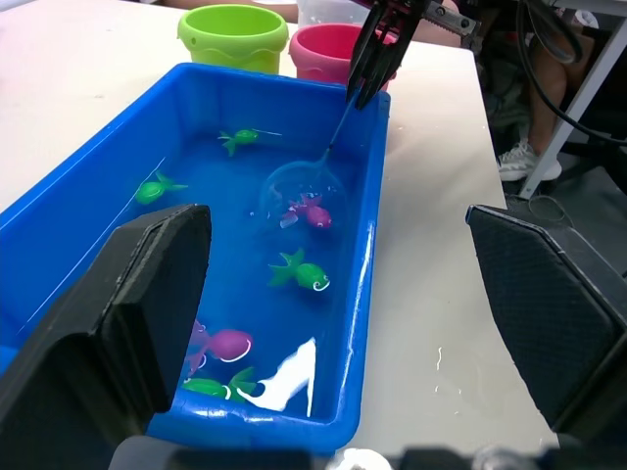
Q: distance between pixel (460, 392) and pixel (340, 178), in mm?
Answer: 189 mm
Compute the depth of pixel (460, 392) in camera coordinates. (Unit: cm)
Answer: 22.1 cm
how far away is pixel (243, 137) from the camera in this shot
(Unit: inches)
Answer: 14.1 in
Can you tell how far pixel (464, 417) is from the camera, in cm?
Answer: 20.9 cm
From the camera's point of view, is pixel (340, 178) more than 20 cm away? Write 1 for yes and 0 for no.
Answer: 1
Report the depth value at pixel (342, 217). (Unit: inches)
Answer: 11.7 in
